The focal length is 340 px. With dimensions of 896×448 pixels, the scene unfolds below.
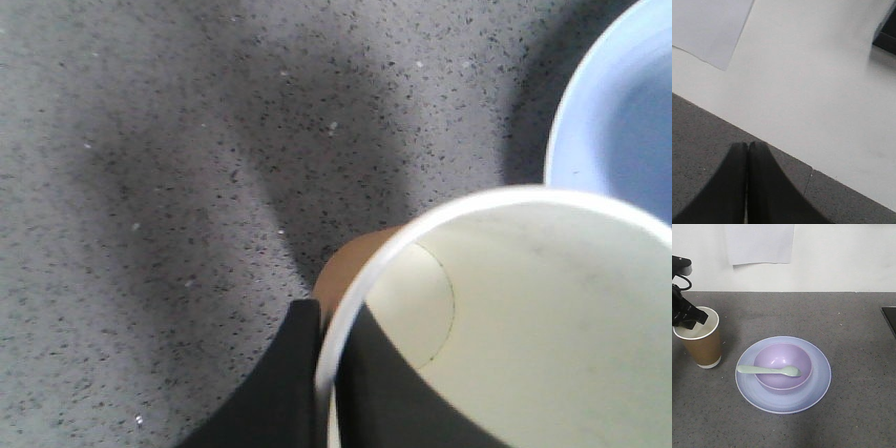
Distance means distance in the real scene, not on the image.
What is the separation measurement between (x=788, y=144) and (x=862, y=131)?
152 millimetres

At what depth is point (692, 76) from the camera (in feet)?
2.278

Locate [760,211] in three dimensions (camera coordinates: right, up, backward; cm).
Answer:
(-0.5, -2.3, -7.9)

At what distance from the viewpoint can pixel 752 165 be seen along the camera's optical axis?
9.9 centimetres

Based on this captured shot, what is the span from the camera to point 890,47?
48.8 centimetres

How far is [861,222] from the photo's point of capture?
25.49 inches

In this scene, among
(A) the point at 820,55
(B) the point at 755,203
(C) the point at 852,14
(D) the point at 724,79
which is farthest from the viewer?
(D) the point at 724,79

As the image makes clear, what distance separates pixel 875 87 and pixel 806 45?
0.136m

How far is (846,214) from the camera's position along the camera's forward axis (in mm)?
648

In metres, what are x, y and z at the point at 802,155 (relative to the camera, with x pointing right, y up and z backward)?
(0.037, -0.090, -0.713)

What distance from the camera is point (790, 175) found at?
67.1 centimetres

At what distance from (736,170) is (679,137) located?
57.5cm

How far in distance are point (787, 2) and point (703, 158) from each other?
1.040 feet

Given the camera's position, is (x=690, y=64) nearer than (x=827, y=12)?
No

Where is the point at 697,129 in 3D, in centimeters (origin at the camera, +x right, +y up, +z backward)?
(-17.2, -3.7, -67.1)

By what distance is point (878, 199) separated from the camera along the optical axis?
709 millimetres

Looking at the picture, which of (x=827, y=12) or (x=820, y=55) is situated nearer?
(x=827, y=12)

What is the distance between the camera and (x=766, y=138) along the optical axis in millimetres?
719

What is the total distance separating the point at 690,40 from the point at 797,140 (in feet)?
0.968

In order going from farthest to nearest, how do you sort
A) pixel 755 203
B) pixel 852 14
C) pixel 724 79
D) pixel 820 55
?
1. pixel 724 79
2. pixel 820 55
3. pixel 852 14
4. pixel 755 203

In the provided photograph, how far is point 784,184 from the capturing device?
90mm

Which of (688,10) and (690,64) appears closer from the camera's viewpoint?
(688,10)

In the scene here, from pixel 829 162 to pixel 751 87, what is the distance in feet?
0.712
